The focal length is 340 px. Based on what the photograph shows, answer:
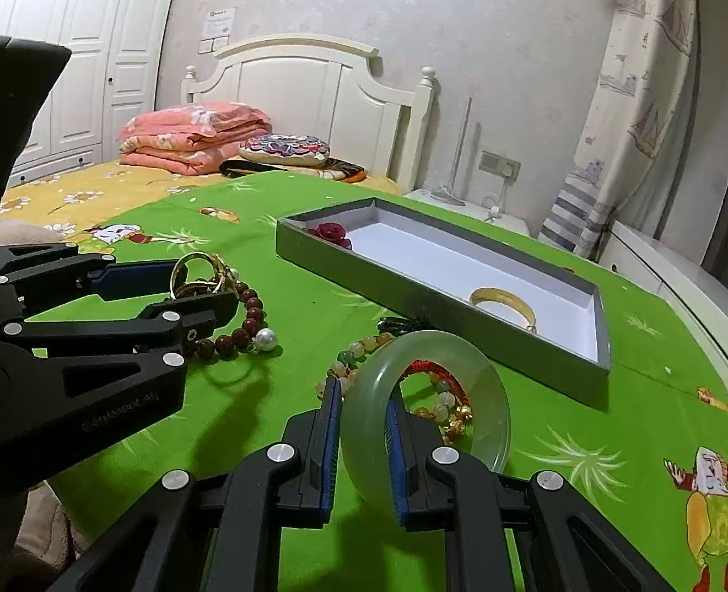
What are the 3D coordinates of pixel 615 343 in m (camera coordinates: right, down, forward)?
(0.256, 0.046, 0.274)

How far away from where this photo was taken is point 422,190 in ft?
4.783

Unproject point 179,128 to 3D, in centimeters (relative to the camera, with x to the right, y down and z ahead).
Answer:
(-82.5, -76.1, 123.7)

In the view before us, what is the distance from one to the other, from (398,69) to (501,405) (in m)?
1.587

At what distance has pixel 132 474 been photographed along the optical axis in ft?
0.359

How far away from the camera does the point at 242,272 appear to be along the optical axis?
0.274 m

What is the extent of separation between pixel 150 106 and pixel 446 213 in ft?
8.086

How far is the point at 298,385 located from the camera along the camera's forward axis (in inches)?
7.10

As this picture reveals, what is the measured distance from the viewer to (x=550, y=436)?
0.554ft

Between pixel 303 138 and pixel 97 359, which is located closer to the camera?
pixel 97 359

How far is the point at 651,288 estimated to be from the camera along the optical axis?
0.515 meters

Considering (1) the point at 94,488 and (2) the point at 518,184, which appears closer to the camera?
(1) the point at 94,488

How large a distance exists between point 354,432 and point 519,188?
1.494 meters

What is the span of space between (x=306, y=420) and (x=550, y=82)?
1568 mm

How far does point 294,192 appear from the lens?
513mm

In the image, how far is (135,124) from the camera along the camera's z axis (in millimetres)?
1308

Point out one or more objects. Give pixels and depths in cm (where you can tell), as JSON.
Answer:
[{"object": "pale jade bangle", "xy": [427, 410]}, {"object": "white pearl", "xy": [265, 339], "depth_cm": 19.4}, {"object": "gold bangle", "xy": [198, 275]}]

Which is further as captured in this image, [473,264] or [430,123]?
[430,123]
